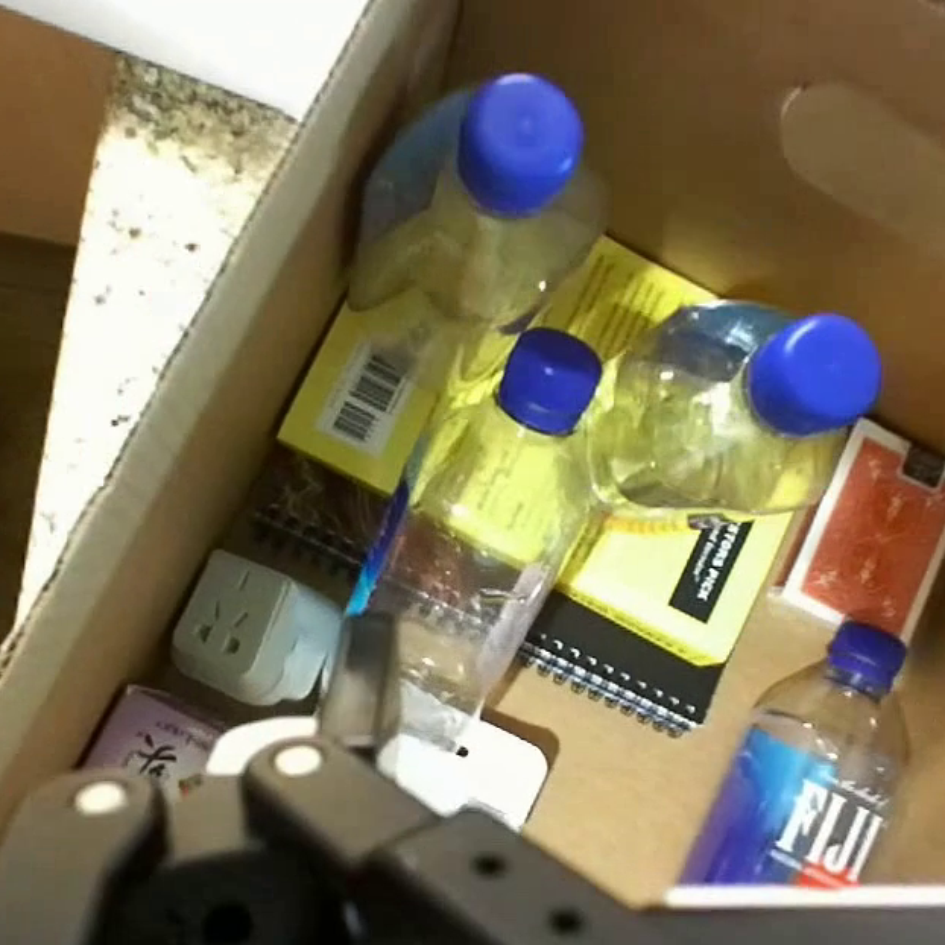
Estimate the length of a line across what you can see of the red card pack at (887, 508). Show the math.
True size ~ 8.8 cm
Edge pixels: (836, 621), (916, 446)
Size in pixels = sqrt((916 - 836)**2 + (621 - 446)**2) = 192 px
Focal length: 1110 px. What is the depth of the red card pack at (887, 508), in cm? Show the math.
Distance from the camera = focal length * true size / size in pixels = 1110 * 8.8 / 192 = 50.9 cm
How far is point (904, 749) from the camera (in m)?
0.480
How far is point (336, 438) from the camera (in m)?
0.440
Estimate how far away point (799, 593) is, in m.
0.491
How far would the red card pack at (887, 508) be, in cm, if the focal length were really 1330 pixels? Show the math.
Distance from the camera = focal length * true size / size in pixels = 1330 * 8.8 / 192 = 61.0 cm
